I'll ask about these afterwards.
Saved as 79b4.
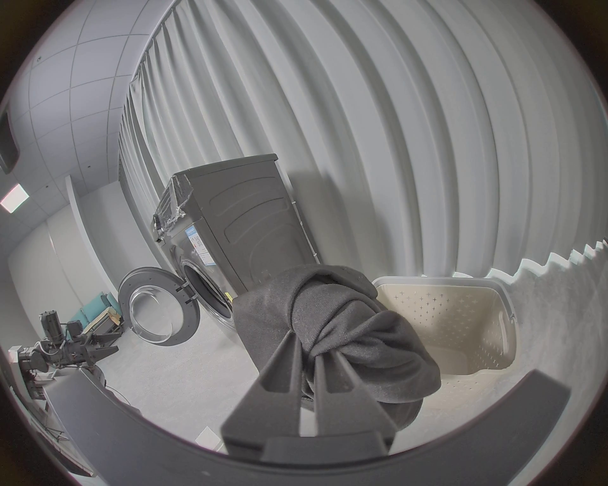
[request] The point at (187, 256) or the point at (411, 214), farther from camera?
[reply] the point at (411, 214)
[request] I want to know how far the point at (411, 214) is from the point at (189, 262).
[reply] 90 cm
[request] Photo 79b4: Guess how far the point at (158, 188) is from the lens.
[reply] 127 cm
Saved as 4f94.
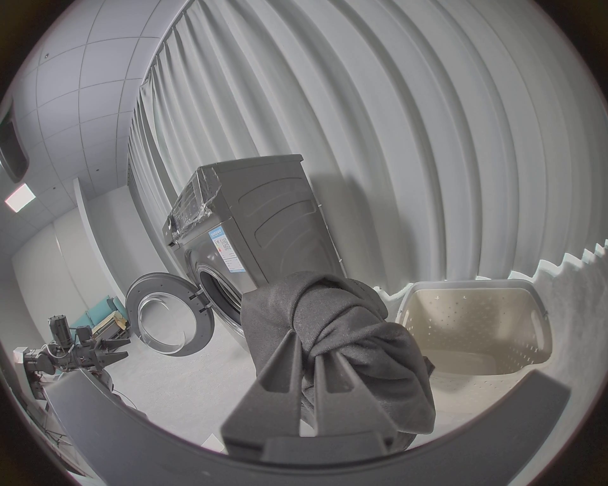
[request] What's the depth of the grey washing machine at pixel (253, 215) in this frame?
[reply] 37 cm
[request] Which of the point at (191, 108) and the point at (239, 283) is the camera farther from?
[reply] the point at (191, 108)
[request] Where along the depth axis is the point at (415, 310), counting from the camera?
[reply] 43 cm
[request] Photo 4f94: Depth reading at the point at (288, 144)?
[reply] 79 cm
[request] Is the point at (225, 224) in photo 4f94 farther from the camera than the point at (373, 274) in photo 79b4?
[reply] no
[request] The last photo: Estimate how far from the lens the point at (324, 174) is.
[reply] 74 cm
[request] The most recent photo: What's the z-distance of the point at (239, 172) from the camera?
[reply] 36 cm
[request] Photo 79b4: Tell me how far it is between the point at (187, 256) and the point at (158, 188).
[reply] 147 cm
